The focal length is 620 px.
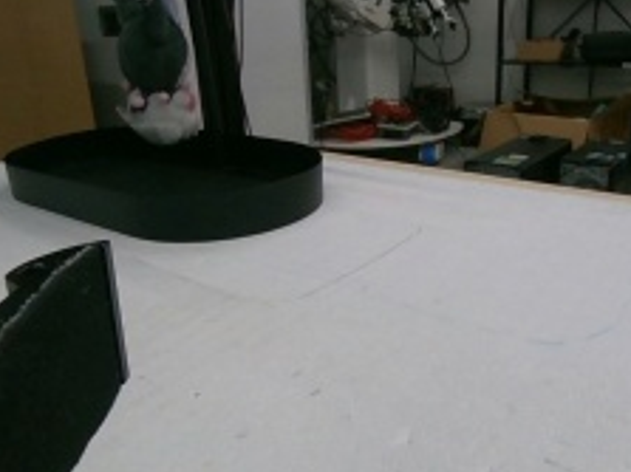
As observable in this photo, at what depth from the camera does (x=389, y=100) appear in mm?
3391

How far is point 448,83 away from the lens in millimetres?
3506

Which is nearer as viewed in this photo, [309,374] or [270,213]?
[309,374]

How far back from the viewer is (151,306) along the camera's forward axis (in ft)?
1.00

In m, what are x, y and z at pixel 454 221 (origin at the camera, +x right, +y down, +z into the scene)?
(0.089, -0.009, 0.392)

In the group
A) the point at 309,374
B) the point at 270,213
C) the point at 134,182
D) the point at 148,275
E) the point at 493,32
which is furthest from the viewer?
the point at 493,32

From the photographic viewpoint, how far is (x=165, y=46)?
1.556ft

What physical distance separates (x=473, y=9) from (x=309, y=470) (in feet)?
11.34

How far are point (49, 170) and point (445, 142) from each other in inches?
114.81

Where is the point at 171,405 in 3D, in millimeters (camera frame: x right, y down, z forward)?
(-53, 62, 228)

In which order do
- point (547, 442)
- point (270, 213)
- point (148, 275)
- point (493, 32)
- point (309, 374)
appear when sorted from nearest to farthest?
point (547, 442) → point (309, 374) → point (148, 275) → point (270, 213) → point (493, 32)

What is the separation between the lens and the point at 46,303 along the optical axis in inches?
2.94

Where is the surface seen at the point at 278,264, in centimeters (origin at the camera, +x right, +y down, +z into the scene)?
(-2.0, 1.6, 34.5)

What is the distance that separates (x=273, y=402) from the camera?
0.22 meters

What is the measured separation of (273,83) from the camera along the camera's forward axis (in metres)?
2.55

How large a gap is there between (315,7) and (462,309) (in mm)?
2931

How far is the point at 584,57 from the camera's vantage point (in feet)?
8.97

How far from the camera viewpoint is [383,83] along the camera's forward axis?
3366 mm

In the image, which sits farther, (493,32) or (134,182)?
(493,32)

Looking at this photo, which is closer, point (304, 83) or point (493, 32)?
point (304, 83)

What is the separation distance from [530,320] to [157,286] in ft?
0.62

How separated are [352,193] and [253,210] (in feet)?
0.34

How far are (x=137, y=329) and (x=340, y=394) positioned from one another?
0.361ft
